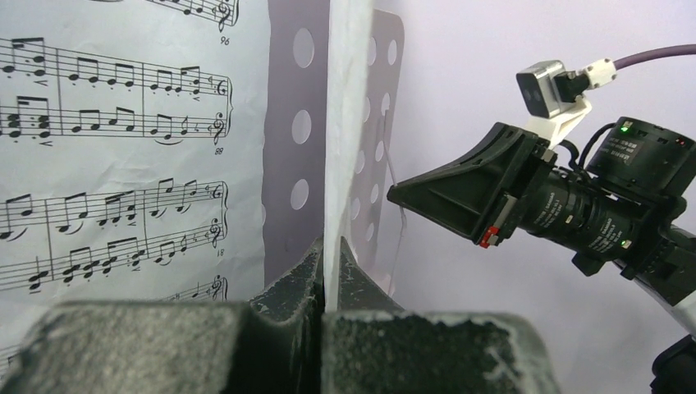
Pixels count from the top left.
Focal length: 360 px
- the spot at pixel (631, 333) distance to camera: 69.8 cm
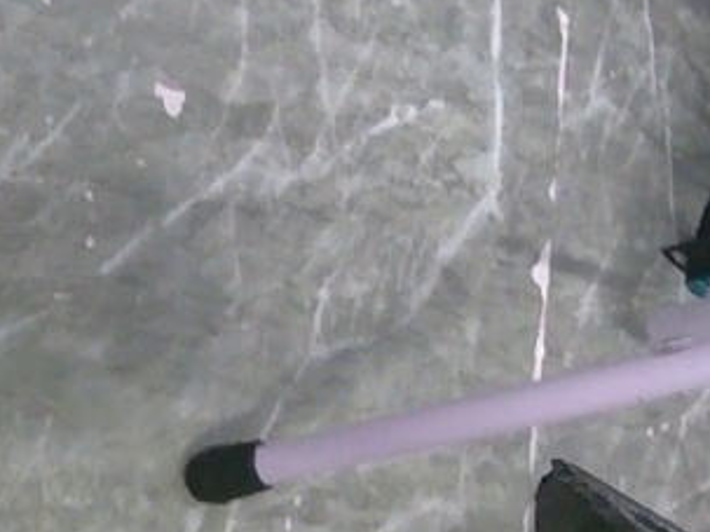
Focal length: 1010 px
- the spot at pixel (160, 57) distance to camera: 36.2 cm
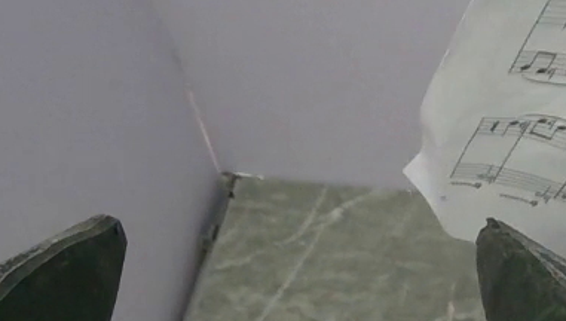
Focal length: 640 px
- the spot at pixel (48, 211) distance to camera: 52.5 cm
